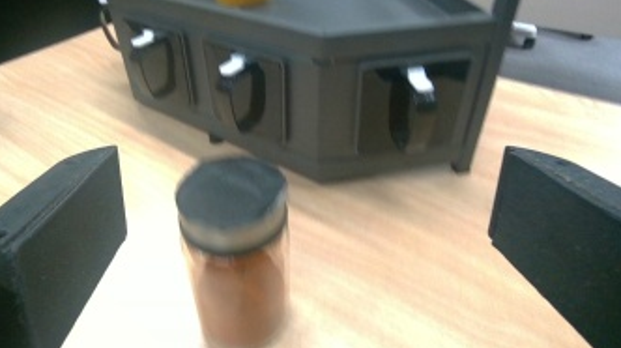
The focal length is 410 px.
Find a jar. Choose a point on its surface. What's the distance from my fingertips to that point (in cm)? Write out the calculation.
Where the fingertips would meet: pixel (302, 159), depth ≈ 11.2 cm
Jar: pixel (234, 255), depth ≈ 19.2 cm
Forward = object depth - fingertip depth = 19.2 - 11.2 = 8.0 cm
Right of the fingertips ≈ -2.6 cm
Down from the fingertips ≈ 5.0 cm
Straight-line distance = √(forward² + right² + down²) = √(8.0² + (-2.6)² + 5.0²) = 9.8 cm
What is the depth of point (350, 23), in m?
0.332
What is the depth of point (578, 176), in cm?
7.7
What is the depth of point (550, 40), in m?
2.186
